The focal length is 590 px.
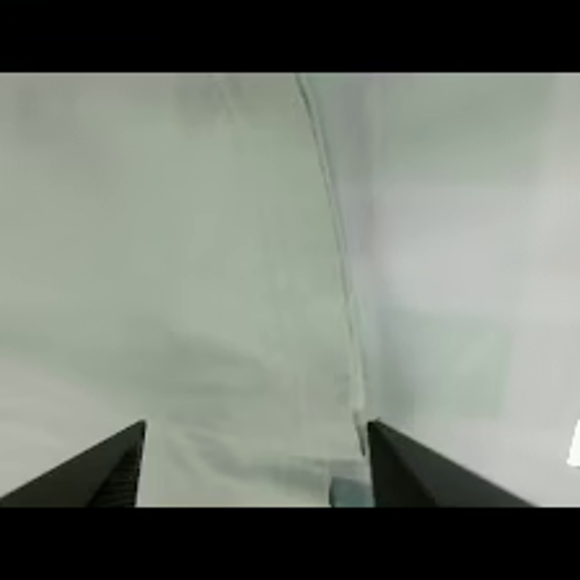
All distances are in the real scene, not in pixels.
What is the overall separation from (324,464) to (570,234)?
13.3cm

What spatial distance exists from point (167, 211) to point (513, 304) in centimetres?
11.9

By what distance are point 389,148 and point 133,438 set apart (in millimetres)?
114

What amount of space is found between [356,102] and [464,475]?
0.106 meters

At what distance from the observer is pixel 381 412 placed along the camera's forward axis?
224 mm

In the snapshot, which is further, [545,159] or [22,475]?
[22,475]

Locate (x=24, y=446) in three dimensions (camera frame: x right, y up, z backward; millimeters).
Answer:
(-125, -69, -328)

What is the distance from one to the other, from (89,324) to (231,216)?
92 mm

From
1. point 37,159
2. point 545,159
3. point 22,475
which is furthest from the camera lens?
point 22,475

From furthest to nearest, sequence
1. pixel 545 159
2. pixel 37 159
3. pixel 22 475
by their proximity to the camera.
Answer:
pixel 22 475, pixel 37 159, pixel 545 159

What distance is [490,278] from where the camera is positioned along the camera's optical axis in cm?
17.9

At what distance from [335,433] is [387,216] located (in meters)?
0.096

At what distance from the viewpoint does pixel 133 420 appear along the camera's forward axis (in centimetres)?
28.3

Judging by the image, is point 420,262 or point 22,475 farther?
point 22,475

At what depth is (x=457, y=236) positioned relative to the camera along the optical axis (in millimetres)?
177

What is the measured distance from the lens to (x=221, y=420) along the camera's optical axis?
260mm

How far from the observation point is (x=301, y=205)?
0.629ft

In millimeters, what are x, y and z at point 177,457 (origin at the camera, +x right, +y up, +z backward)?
(-36, -65, -285)

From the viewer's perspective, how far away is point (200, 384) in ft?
0.828

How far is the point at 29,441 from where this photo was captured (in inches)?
12.79

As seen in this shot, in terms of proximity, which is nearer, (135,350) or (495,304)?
(495,304)

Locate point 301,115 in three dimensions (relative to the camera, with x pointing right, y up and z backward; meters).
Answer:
(0.015, 0.062, -0.177)

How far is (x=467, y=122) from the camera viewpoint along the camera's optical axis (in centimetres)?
16.1
